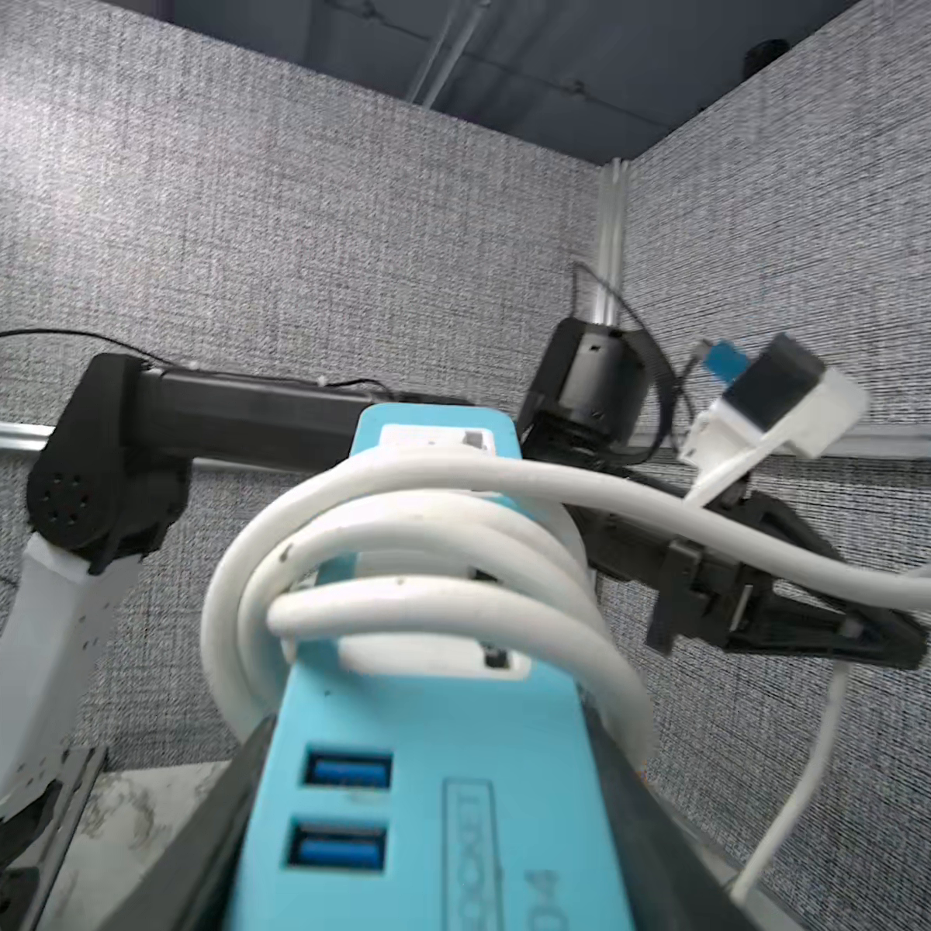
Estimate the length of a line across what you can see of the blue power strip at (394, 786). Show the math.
Actual span ~ 4.7 cm
Edge pixels: (260, 786), (599, 786)
Span in the image = 599 - 260 = 339 px
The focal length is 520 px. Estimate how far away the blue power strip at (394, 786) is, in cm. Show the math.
Depth = focal length * actual span / span in the image = 520 * 4.7 / 339 = 7.2 cm
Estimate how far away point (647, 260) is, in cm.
90.7
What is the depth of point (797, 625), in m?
0.242
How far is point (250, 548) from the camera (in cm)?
9.4
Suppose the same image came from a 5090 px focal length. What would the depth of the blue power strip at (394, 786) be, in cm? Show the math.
Depth = focal length * actual span / span in the image = 5090 * 4.7 / 339 = 70.6 cm
